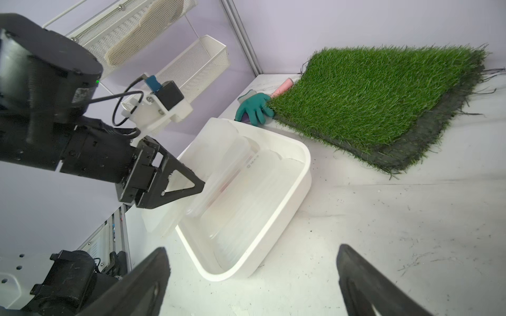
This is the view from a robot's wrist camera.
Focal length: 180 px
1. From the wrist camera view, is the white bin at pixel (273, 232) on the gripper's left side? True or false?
false
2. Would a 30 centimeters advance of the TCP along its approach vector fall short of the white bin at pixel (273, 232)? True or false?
false
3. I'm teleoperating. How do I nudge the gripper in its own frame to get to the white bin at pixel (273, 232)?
3.4 centimeters right, 12.8 centimeters down, 12.6 centimeters forward
